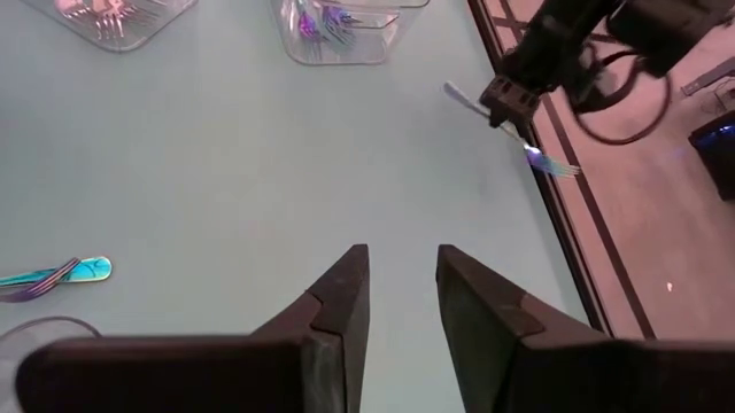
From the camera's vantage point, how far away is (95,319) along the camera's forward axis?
1.009ft

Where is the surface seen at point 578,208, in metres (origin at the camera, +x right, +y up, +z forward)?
(1.015, -0.017, 1.770)

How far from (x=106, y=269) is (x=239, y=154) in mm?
164

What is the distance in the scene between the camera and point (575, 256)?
19.32 inches

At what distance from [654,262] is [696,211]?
0.56m

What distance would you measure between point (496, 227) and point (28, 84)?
1.744 feet

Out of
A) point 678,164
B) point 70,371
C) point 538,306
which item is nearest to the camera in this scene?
point 70,371

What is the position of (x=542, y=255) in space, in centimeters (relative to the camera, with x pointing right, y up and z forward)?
(23.2, -6.6, 48.7)

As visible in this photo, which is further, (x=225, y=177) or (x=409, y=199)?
(x=409, y=199)

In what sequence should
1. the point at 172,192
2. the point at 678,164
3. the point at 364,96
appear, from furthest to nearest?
the point at 678,164, the point at 364,96, the point at 172,192

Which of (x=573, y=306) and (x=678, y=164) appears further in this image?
(x=678, y=164)

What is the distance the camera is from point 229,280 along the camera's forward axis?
1.158 feet

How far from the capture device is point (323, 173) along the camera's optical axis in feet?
1.41

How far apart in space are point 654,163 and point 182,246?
8.331 ft

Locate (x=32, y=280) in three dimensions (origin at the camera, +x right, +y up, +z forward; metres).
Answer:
(-0.270, -0.062, 0.302)

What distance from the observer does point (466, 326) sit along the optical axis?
3.22 inches

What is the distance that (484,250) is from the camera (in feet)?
1.51

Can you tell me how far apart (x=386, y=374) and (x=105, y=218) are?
30.1 centimetres

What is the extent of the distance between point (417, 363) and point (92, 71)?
452 mm

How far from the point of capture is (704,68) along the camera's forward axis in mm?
2688

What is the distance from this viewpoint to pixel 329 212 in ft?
1.35

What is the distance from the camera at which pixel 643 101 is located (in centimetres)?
230.8

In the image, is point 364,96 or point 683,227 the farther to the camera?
point 683,227
